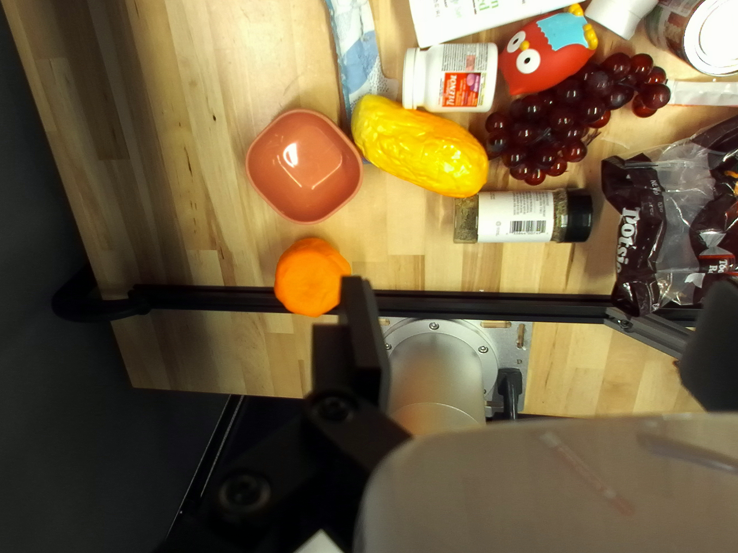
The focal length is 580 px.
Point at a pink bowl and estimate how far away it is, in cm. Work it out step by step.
Pixel: (302, 155)
Endpoints: (267, 126), (340, 206)
Span in the image = √((340 - 267)² + (206 - 126)²) = 108 px
Physical span ≈ 9.4 cm
Depth = focal length · physical span / span in the image = 580 · 9.4 / 108 = 50.5 cm
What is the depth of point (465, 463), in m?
0.07
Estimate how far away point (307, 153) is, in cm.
51.2
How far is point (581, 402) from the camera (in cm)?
60.8
